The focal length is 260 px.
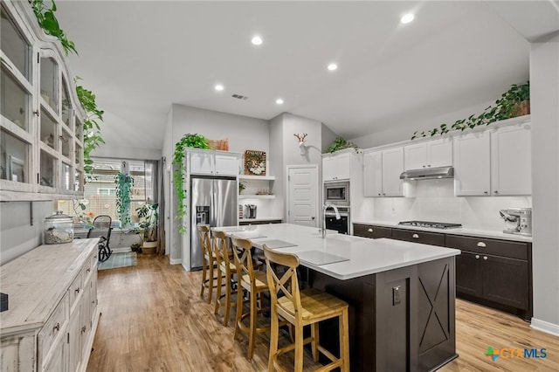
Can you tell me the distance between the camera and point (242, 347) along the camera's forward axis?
240 centimetres

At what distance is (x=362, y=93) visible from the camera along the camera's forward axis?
477 cm

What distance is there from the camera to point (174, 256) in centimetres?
548

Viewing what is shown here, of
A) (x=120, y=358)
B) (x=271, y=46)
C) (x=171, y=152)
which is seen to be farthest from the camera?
(x=171, y=152)

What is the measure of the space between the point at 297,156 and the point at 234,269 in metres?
3.51

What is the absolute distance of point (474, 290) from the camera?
3.29m

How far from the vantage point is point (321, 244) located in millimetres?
2539

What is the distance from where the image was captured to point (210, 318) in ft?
9.78

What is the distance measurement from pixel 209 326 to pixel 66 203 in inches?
203

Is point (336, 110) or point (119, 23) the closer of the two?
point (119, 23)

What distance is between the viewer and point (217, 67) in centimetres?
392

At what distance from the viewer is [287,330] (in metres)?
2.63

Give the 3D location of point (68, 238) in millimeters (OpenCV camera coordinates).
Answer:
(-2082, 522, 2590)

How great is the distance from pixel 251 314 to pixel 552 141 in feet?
11.0

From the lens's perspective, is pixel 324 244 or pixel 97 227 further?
pixel 97 227

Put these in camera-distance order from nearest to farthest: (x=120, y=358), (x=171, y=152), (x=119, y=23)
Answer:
(x=120, y=358) → (x=119, y=23) → (x=171, y=152)

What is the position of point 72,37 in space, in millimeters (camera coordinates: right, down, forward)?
(-2435, -1748, 3080)

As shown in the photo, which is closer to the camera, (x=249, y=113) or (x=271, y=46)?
(x=271, y=46)

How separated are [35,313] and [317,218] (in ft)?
16.5

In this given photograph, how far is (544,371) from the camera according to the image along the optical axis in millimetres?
2057

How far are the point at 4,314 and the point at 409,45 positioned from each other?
4.38 m

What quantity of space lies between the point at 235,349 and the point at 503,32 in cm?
447

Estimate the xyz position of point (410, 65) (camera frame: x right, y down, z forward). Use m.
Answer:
(1.92, -1.75, 3.83)
